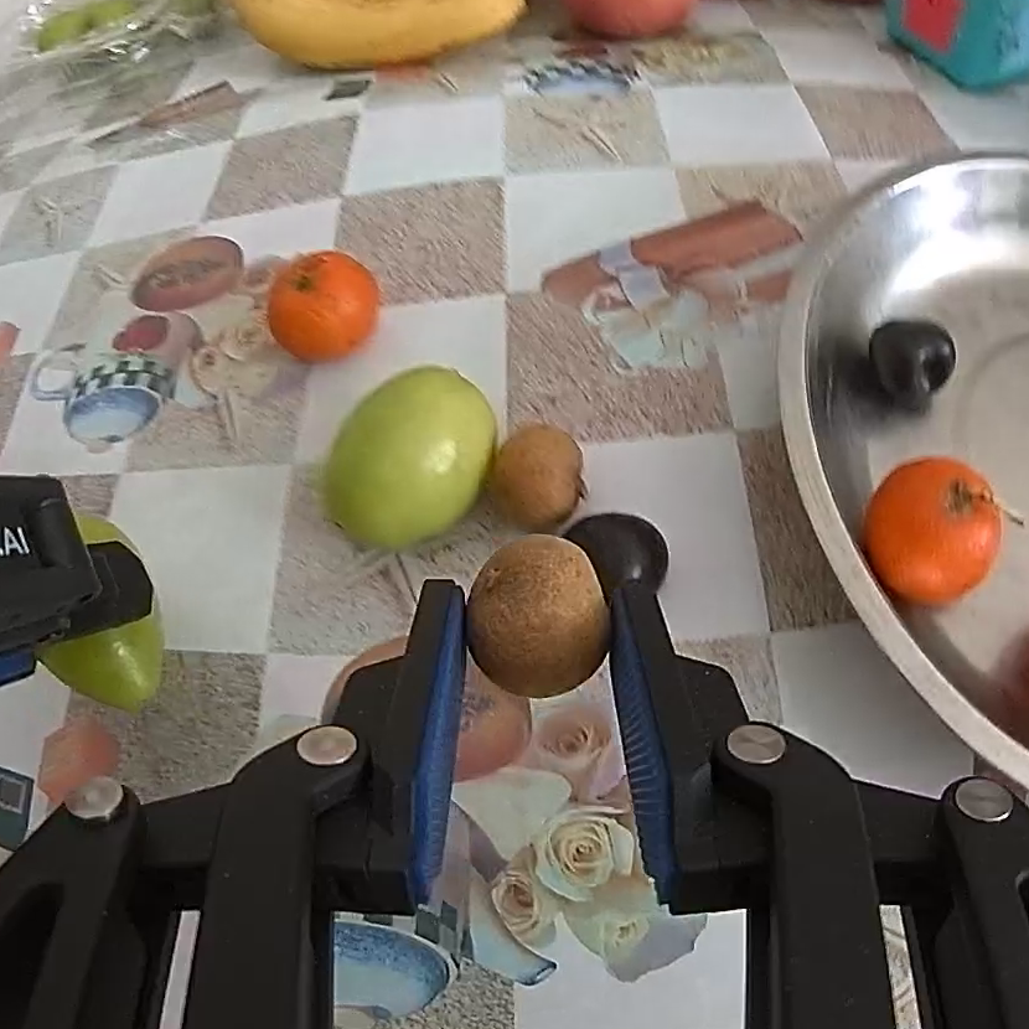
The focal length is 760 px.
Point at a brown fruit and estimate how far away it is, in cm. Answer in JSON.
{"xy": [539, 629], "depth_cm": 10.8}
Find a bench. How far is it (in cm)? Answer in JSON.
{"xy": [880, 139], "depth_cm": 28.2}
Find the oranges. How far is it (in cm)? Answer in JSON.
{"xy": [930, 529], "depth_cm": 15.6}
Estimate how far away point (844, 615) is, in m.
0.177
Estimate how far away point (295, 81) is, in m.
0.359
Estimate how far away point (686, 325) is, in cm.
23.5
